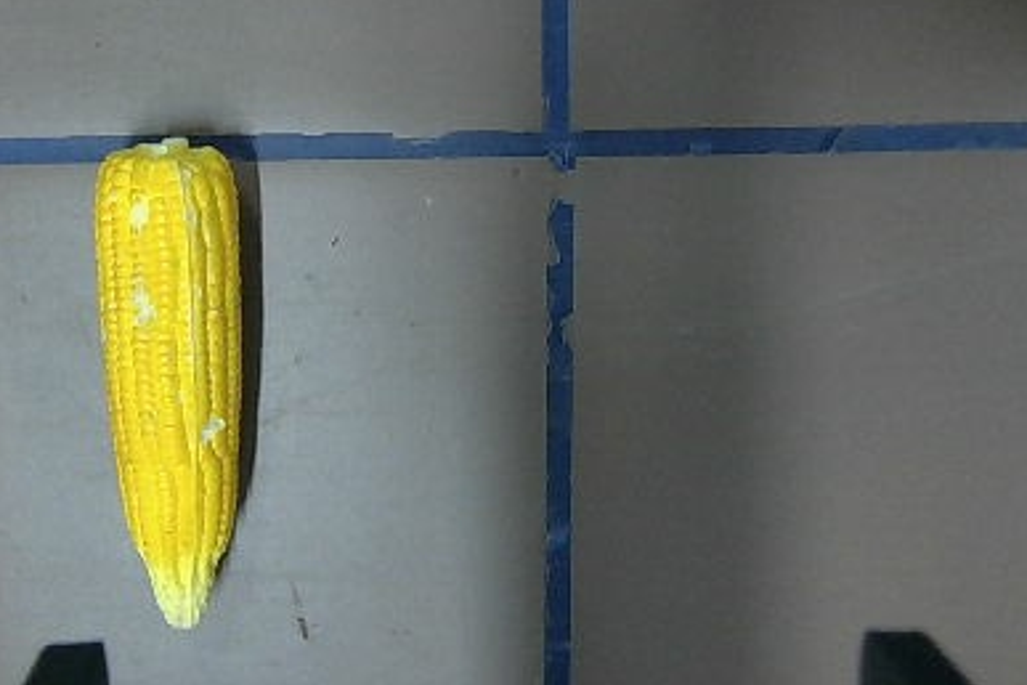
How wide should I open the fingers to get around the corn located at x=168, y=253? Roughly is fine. 5 cm
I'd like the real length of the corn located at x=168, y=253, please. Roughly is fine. 19 cm
